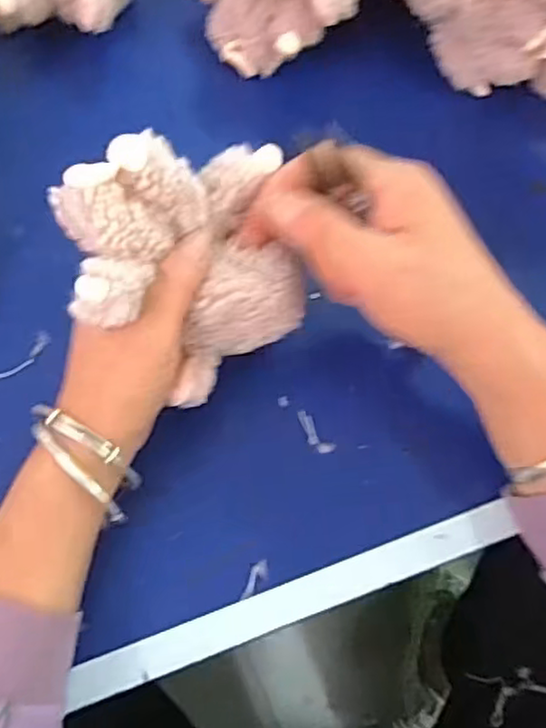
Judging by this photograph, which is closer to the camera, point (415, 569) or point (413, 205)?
point (413, 205)

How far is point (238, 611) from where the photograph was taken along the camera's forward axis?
371mm

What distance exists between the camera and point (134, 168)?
0.945ft

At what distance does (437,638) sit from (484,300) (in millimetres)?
517

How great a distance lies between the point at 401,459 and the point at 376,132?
249 mm

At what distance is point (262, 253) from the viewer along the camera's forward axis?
32.7 centimetres

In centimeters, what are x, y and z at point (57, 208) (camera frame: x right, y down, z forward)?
(-9.6, -6.9, 28.8)

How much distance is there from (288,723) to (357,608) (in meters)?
0.154

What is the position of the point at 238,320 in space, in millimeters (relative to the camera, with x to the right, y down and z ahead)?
(-17, -22, 327)

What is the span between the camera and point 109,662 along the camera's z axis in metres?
0.339

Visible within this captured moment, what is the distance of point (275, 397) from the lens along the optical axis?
386mm

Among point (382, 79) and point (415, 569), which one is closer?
point (415, 569)

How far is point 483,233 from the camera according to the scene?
1.609ft

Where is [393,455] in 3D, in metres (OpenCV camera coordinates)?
(0.065, 0.050, 0.373)

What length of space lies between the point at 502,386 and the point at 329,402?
0.101 meters

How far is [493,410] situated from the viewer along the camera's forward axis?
328 mm

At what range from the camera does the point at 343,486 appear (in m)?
0.372

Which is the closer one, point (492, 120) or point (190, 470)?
point (190, 470)

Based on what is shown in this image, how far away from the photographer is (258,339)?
0.346 meters

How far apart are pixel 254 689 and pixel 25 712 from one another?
1.939 feet

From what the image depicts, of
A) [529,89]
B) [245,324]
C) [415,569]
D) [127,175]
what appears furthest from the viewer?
[529,89]

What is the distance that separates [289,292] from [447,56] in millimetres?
226

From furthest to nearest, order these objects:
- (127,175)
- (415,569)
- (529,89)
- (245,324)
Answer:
(529,89) → (415,569) → (245,324) → (127,175)
